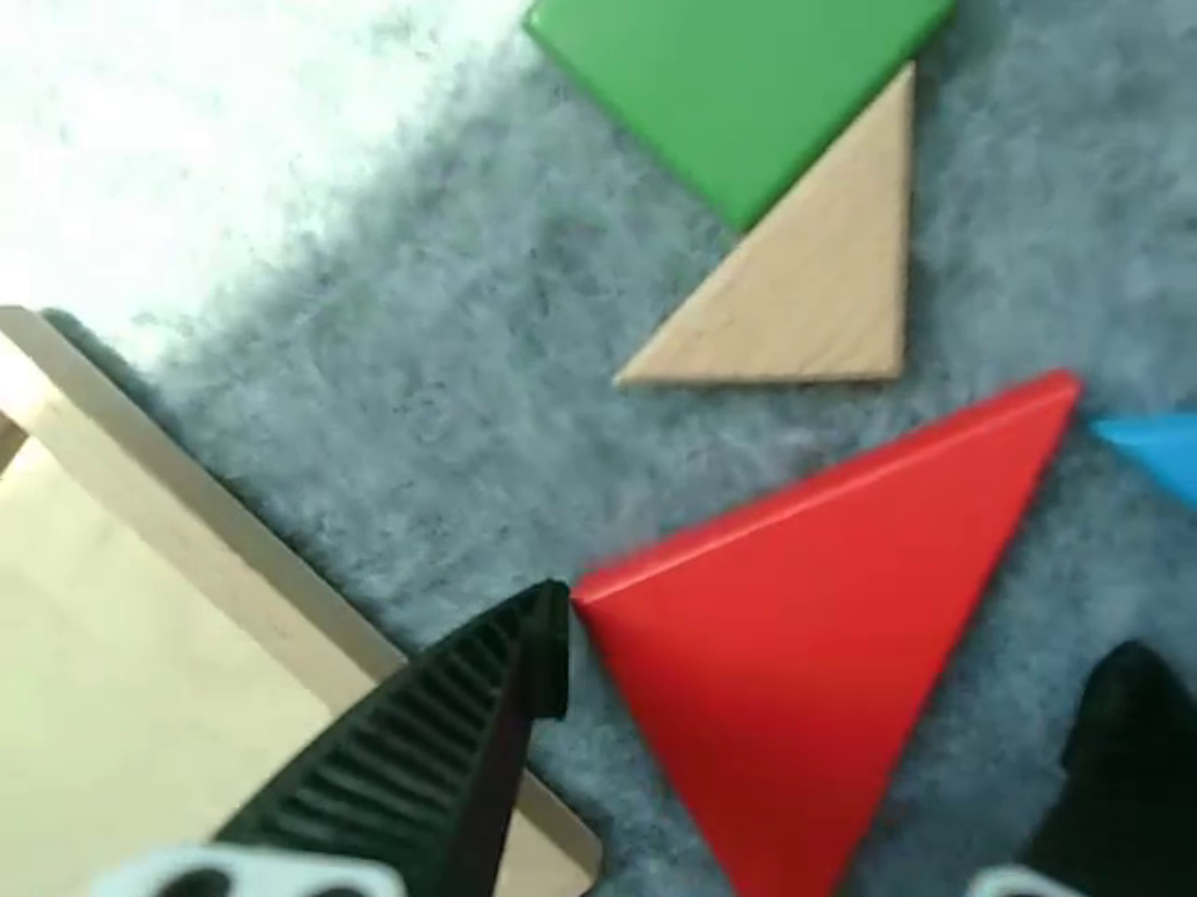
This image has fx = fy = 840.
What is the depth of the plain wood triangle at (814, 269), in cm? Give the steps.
Actual span: about 2.3 cm
Endpoints: (762, 220), (904, 353)
Span in pixels = sqrt((904 - 762)^2 + (353 - 220)^2) = 195 px
Distance = focal length * actual span / span in pixels = 840 * 2.3 / 195 = 9.9 cm
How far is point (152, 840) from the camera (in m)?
0.15
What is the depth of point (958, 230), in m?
0.10
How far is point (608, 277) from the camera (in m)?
0.11
